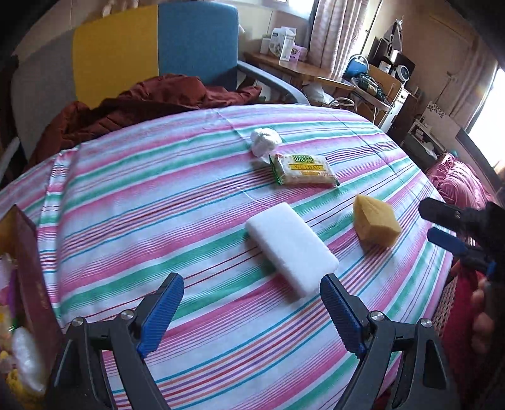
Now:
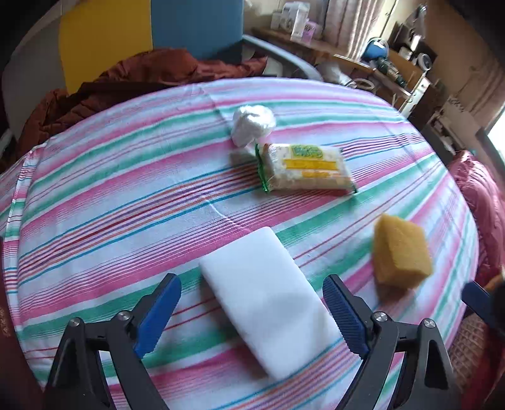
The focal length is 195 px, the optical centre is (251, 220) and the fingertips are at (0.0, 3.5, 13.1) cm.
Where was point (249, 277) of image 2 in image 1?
[280, 228]
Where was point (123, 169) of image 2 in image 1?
[172, 169]
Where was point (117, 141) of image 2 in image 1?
[159, 149]
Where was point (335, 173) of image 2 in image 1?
[323, 172]
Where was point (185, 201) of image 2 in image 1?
[226, 190]
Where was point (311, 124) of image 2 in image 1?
[303, 141]
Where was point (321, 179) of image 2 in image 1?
[314, 176]
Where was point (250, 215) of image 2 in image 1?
[270, 199]
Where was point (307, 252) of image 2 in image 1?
[310, 221]
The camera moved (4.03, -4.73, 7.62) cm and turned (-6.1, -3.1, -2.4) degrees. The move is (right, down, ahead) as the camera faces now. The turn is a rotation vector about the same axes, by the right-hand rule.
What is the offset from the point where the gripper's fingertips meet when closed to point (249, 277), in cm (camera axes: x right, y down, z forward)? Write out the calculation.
Match in image 1: (280, 228)
Lens distortion: small
Without the rotation = (280, 228) rotated by (6.1, 3.1, 2.4) degrees = (291, 209)
Shift in y = 209 - 277 = -68 px
Pixels from centre = 209 - 220 = -11 px
Depth = (focal length × move down - pixels from centre × move ahead) / shift = (195 × (-4.73) - (-11) × 7.62) / (-68) = (-922.35 - (-83.82)) / (-68) = -838.53 / (-68) = 12.3 cm
Right of the camera = (x - centre x) × depth / focal length = (249 - 251) × 12.3 / 195 = -0.1 cm
Down from the camera = (y - centre y) × depth / focal length = (277 - 220) × 12.3 / 195 = 3.6 cm
Offset = (right, down, depth) - fingertips = (-0.1, 3.6, 12.3) - (0.0, 3.5, 13.1) = (-0.1, 0.1, -0.8) cm
Between the fingers? yes
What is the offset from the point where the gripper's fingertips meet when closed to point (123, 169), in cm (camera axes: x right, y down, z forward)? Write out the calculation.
Match in image 1: (172, 169)
Lens distortion: too large to triangulate
Depth ≈ 16.3 cm
Right of the camera ≈ -13.1 cm
Down from the camera ≈ -5.3 cm
Offset = (right, down, depth) - fingertips = (-13.1, -5.3, 16.3) - (0.0, 3.5, 13.1) = (-13.1, -8.8, 3.2) cm
Between the fingers? no
